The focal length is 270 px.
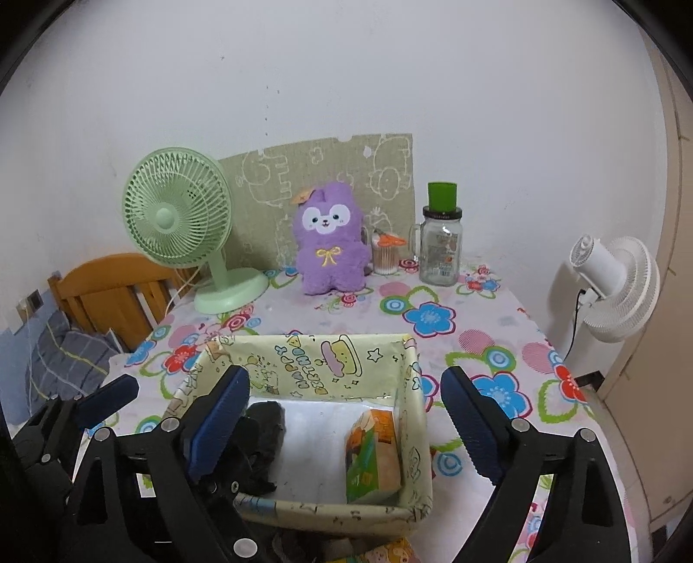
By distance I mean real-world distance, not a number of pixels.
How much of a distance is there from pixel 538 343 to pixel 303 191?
1.716 ft

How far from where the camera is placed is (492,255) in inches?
22.86

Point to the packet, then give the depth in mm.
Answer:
[372, 454], 166 mm

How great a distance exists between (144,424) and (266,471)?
8.05 inches

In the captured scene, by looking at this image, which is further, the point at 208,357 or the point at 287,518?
the point at 208,357

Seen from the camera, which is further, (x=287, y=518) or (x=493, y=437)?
(x=287, y=518)

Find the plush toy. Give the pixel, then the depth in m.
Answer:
(329, 242), 0.465 m

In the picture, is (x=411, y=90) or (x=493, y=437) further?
(x=411, y=90)

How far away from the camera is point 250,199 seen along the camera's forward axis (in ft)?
1.788

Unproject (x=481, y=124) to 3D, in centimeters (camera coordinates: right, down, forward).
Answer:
(29.7, -37.3, 43.0)

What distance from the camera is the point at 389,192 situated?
529 millimetres

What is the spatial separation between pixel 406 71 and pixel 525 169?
347mm

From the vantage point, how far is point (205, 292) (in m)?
0.514

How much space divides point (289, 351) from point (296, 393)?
0.056 metres

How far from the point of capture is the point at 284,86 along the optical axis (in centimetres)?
41.4

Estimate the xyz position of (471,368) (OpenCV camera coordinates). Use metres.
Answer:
(0.157, 0.089, 0.295)

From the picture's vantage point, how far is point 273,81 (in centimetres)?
40.7

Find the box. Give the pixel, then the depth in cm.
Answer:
(416,433), 14.4 cm

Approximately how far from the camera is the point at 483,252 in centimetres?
57.9

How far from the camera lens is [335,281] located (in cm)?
47.8
